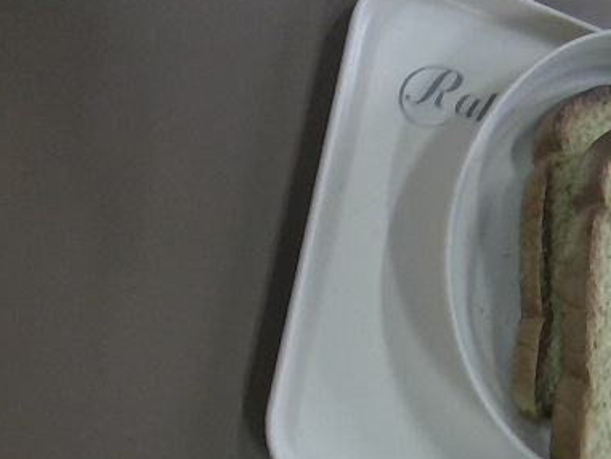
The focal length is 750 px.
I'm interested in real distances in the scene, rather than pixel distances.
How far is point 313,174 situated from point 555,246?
0.328ft

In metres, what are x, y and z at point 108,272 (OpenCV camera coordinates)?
(-0.069, 0.015, 0.264)

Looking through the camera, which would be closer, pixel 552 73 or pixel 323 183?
pixel 323 183

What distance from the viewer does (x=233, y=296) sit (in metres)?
0.277

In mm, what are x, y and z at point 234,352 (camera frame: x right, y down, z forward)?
(-26, 46, 276)

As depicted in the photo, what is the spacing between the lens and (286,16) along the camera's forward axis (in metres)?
0.289

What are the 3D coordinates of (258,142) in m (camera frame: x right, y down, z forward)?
(-0.017, -0.033, 0.283)

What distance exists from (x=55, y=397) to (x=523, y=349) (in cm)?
17.9

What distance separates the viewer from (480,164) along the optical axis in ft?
0.987

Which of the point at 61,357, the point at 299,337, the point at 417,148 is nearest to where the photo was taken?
the point at 61,357

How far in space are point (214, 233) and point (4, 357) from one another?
0.270ft

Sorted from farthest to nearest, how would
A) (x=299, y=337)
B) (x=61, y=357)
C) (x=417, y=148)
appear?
(x=417, y=148) → (x=299, y=337) → (x=61, y=357)

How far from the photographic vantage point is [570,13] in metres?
0.331

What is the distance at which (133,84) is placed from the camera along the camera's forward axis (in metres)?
0.270

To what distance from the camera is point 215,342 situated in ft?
0.901

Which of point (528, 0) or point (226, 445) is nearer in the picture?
point (226, 445)

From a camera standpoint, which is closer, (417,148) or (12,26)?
(12,26)

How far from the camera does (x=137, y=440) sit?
0.866ft

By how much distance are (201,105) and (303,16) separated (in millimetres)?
54

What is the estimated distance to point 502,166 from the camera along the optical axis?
308 mm

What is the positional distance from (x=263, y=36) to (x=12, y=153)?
99 mm

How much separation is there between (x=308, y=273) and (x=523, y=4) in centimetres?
14.5

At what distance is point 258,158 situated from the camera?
0.929ft
